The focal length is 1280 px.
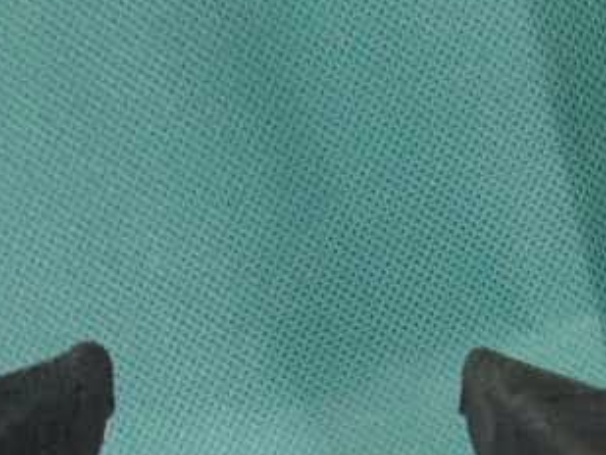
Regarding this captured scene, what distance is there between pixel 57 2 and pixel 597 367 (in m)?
0.107

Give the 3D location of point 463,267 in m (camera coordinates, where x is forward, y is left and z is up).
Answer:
(0.212, -0.027, -0.007)

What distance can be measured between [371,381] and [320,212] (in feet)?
0.097

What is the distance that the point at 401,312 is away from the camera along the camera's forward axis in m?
0.212

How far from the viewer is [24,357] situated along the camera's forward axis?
8.23 inches

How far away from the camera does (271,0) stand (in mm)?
209

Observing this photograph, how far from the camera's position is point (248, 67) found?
20.9cm

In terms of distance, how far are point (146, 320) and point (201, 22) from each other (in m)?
0.049

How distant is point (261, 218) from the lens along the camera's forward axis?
0.210 metres

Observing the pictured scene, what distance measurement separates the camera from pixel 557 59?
21.1cm

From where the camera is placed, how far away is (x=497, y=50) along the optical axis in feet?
0.691

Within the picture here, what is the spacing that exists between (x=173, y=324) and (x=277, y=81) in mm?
43

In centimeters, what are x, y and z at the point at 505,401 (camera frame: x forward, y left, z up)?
(13.4, -2.1, -1.8)

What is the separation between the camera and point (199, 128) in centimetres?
20.9

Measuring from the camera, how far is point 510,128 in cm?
21.1

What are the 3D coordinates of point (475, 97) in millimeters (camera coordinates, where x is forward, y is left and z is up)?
(211, -28, 21)

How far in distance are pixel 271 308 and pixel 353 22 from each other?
0.159 feet

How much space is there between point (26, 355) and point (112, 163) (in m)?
0.035
